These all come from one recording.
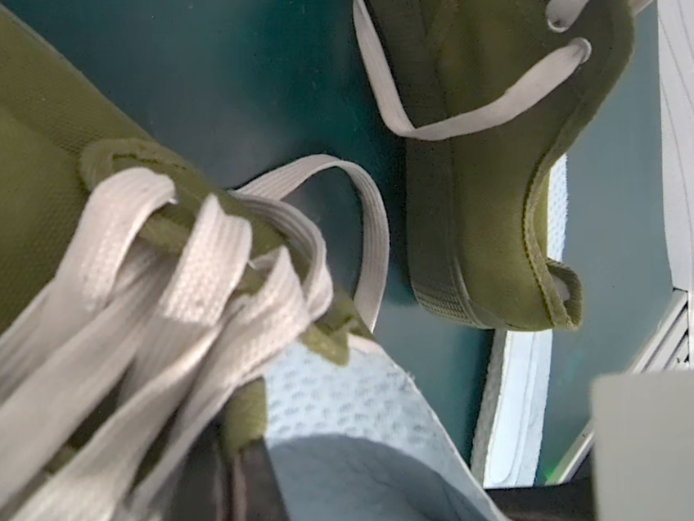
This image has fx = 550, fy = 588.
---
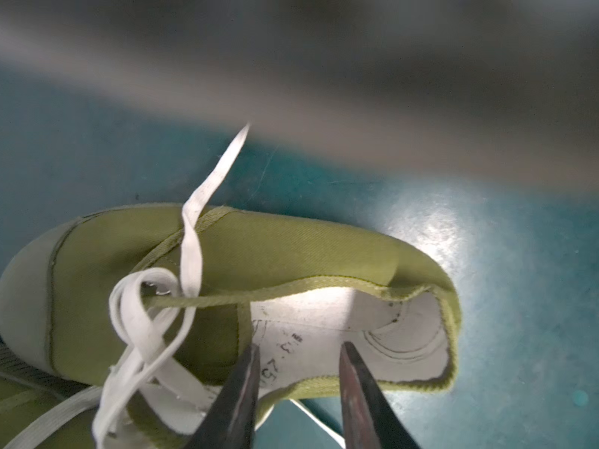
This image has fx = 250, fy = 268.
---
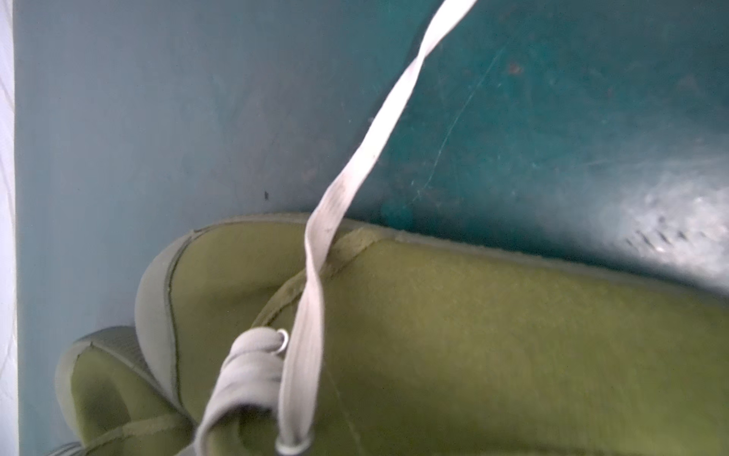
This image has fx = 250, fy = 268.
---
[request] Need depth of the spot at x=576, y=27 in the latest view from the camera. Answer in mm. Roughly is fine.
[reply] 78
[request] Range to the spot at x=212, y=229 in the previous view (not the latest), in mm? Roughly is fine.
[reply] 129
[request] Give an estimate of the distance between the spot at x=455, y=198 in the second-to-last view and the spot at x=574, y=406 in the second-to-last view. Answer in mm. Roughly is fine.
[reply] 172
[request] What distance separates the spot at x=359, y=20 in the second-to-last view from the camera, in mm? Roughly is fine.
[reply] 168
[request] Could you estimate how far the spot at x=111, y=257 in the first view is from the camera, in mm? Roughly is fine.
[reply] 88
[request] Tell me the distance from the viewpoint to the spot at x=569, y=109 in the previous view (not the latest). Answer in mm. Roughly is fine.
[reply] 175
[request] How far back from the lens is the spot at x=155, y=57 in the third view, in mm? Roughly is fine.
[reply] 149
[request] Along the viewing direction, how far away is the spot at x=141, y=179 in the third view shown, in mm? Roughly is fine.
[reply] 169
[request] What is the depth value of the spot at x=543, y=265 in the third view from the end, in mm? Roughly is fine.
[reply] 248
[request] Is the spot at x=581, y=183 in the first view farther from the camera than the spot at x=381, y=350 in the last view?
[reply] Yes
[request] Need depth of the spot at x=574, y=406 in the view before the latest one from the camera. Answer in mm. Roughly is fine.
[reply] 189
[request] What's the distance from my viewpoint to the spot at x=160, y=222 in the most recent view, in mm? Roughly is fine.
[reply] 167
